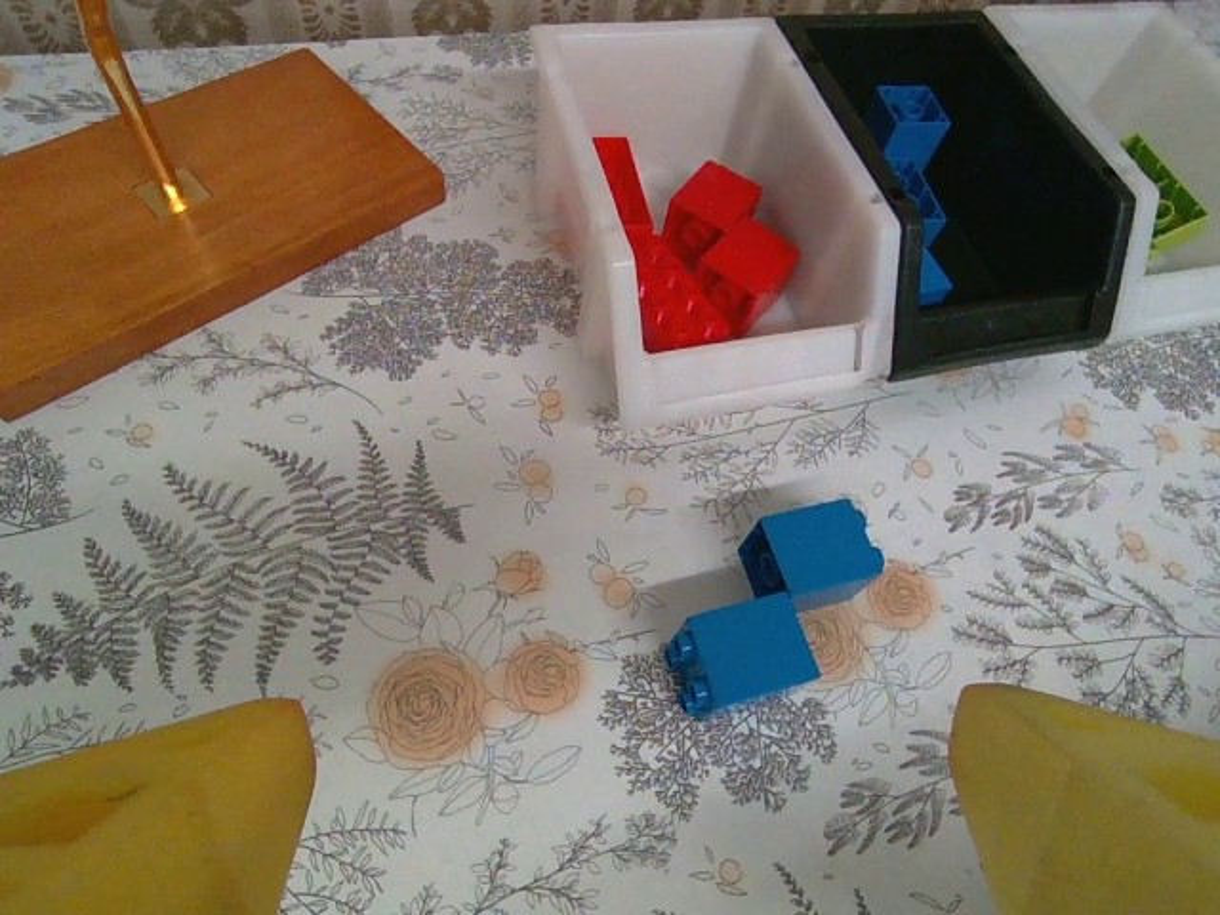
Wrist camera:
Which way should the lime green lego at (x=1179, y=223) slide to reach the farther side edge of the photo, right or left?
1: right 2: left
2
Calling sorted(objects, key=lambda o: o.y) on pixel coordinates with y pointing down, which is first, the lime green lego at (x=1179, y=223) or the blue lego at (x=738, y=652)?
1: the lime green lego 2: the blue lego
1
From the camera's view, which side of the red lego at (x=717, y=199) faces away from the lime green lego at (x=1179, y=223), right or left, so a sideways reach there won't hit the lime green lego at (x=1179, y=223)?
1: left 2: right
1
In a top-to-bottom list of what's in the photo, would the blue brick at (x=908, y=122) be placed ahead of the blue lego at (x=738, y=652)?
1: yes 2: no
1
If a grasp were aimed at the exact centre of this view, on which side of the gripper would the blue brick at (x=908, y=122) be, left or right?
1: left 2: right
2
